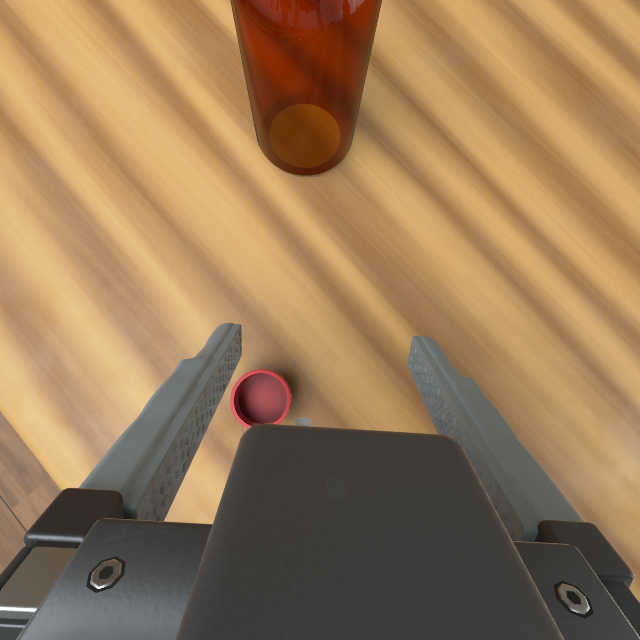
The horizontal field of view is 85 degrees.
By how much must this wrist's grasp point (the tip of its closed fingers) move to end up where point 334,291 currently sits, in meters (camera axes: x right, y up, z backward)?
(0.006, 0.031, -0.055)

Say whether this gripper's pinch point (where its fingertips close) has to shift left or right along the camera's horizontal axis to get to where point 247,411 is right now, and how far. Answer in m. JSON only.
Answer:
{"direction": "left", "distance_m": 0.046}

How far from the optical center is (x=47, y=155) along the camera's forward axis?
22.9 cm

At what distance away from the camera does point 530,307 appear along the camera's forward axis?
8.97 inches

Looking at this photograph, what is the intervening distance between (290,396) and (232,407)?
0.107 ft

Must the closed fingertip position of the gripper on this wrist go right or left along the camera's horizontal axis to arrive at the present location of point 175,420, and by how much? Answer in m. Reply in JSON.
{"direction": "left", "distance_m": 0.043}

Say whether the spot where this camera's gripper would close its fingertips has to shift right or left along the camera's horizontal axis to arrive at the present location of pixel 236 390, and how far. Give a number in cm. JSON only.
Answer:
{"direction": "left", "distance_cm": 5.0}

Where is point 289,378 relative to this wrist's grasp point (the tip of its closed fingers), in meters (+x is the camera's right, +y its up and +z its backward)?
(-0.022, -0.023, -0.045)

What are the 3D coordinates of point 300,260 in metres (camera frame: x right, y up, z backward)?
(-0.013, 0.039, -0.225)

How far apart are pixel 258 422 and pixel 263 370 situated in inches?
1.32

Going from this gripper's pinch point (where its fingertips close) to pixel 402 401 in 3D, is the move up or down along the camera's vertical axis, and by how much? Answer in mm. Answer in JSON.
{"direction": "down", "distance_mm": 38}

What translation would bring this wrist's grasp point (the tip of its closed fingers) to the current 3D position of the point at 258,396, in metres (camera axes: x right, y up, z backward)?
(-0.040, -0.033, -0.040)

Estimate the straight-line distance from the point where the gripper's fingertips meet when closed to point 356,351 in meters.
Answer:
0.054

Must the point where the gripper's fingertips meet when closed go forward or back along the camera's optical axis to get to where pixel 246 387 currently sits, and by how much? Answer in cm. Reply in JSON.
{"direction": "forward", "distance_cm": 4.0}

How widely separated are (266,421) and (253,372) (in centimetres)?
3.2

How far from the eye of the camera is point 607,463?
8.42 inches

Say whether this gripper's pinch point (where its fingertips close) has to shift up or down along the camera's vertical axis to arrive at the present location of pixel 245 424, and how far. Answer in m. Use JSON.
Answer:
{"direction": "down", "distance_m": 0.045}

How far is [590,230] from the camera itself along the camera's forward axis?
23.9 centimetres

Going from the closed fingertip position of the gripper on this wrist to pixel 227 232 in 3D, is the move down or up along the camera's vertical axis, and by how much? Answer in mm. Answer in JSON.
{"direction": "up", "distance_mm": 69}

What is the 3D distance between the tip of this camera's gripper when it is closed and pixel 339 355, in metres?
0.050
